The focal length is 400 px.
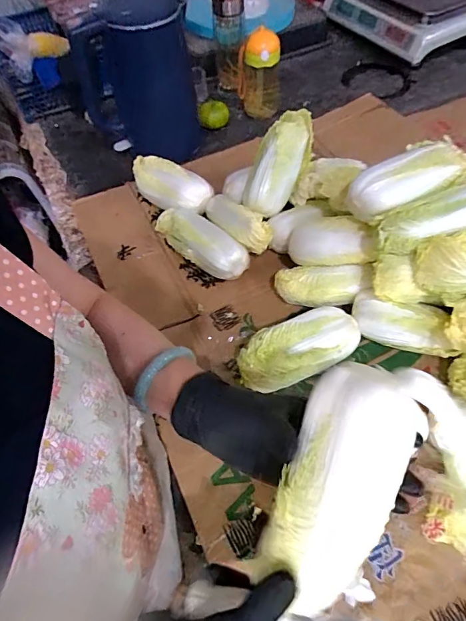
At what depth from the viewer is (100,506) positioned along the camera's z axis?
0.24m

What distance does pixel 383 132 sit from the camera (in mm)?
785

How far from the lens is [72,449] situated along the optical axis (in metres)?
0.23

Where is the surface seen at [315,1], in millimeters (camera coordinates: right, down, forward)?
(223, -831, 1062)

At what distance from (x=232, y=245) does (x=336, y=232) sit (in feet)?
0.49

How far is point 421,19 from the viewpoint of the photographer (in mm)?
849

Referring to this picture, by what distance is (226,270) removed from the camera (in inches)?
22.78

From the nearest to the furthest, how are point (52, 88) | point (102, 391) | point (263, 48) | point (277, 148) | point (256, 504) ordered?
point (102, 391), point (256, 504), point (277, 148), point (263, 48), point (52, 88)

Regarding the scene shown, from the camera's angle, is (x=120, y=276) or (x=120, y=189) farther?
(x=120, y=189)

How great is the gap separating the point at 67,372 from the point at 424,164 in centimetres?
45.0

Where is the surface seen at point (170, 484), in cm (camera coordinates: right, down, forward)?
(-7.1, 19.6, 44.6)

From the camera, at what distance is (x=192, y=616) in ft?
0.89

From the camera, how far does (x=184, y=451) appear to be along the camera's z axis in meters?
0.48

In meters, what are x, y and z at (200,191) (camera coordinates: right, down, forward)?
(-0.052, -0.193, 0.642)

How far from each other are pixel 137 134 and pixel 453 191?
25.86 inches

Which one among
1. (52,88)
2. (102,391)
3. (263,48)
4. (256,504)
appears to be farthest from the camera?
(52,88)

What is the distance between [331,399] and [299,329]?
9.99 inches

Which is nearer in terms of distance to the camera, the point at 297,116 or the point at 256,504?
the point at 256,504

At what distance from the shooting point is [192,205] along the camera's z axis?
64.6 centimetres

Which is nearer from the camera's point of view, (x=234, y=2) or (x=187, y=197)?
(x=187, y=197)

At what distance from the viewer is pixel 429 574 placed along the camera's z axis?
401mm

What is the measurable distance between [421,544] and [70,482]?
376 mm

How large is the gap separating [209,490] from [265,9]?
3.589 feet
